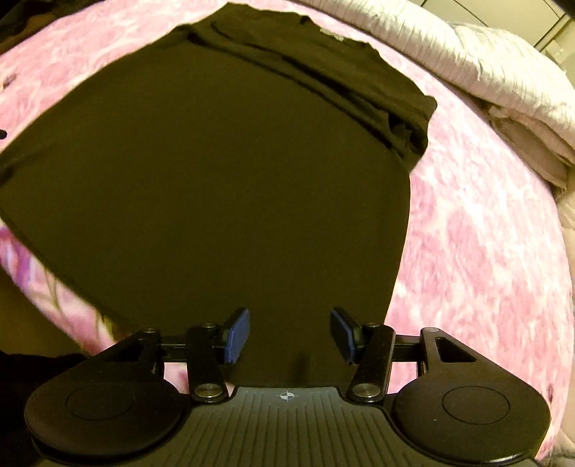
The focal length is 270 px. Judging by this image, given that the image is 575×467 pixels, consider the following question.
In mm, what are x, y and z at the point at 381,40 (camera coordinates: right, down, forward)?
(236, -547, 507)

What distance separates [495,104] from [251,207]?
78.6 cm

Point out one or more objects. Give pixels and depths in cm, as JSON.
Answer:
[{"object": "pale rolled quilt", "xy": [467, 61], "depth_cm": 44.9}, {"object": "pink bedspread", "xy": [485, 252], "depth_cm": 33.0}]

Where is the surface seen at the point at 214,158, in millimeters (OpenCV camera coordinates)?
(-75, -89, 244)

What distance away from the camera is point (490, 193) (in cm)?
40.0

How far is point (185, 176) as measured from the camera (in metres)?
0.23

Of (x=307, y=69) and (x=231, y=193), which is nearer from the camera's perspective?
(x=231, y=193)

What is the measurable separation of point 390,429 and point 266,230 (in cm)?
20.7

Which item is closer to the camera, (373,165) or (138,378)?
(138,378)

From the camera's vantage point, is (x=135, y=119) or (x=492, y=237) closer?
(x=135, y=119)

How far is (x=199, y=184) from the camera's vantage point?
233mm

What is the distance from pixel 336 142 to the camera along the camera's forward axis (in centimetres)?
29.6

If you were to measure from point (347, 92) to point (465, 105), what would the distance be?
44.6cm

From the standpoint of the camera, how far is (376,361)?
7.1cm

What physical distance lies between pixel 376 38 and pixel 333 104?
42.3 centimetres

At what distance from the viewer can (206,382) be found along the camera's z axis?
6.0cm

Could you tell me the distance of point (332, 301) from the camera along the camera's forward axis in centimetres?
23.7

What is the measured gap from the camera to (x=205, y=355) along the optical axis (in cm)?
7.4
